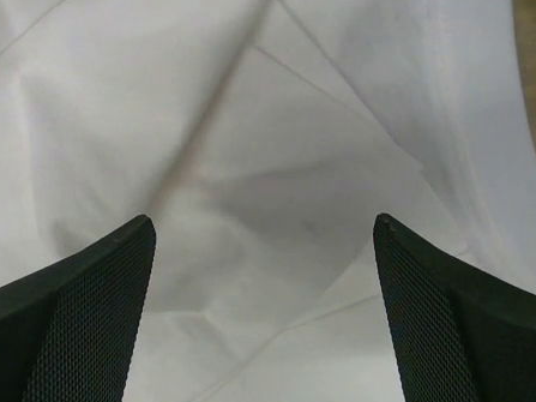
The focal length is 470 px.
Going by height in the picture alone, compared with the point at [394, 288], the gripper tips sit higher.
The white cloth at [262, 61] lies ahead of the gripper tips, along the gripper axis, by 2.3 inches.
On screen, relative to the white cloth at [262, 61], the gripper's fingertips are lower.
